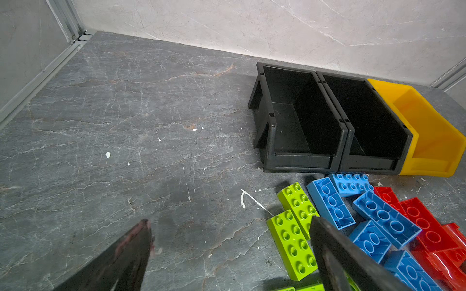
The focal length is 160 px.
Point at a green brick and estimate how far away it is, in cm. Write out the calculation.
Location: (296, 255)
Endpoints: (278, 251), (305, 239)
Apparent span = sqrt((305 - 278)**2 + (251 - 239)**2) = 30 px
True span ~ 3.6 cm
Depth = focal length * true span / apparent span = 160 * 3.6 / 30 = 19.2 cm
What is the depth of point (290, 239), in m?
0.20
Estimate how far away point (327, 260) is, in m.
0.07
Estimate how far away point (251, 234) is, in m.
0.21
